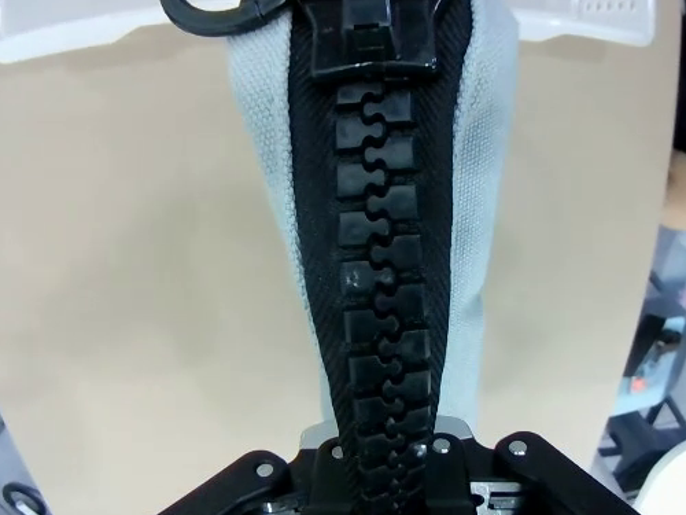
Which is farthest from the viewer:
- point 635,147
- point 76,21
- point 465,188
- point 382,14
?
point 635,147

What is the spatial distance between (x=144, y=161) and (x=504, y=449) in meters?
0.291

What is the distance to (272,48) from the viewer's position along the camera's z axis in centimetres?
8.1

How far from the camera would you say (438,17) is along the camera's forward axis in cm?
7.8

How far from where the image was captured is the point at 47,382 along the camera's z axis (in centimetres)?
38.4

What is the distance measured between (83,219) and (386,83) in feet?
1.041

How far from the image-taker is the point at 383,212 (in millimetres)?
78

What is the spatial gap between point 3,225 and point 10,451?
180.6 centimetres

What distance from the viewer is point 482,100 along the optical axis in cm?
8.9

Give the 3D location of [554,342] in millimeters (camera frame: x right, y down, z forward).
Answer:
(173, 70, 378)

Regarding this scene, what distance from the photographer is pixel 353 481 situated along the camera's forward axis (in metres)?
0.090

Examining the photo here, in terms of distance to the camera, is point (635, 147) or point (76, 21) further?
point (635, 147)

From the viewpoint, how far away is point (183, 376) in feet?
1.250

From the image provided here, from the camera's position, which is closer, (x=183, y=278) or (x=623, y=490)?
(x=183, y=278)

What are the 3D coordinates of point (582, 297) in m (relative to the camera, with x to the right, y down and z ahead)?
(0.189, 0.032, 0.362)

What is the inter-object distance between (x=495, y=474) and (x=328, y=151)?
7.7 centimetres

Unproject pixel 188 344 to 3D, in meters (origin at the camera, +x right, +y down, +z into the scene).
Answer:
(-0.119, 0.066, 0.368)

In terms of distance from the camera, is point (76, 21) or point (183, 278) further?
point (183, 278)

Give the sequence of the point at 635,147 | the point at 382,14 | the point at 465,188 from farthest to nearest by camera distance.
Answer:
the point at 635,147 > the point at 465,188 > the point at 382,14

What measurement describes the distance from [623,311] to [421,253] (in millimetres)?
367

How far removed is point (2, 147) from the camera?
11.92 inches

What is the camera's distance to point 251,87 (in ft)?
0.276

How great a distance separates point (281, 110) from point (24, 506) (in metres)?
2.373
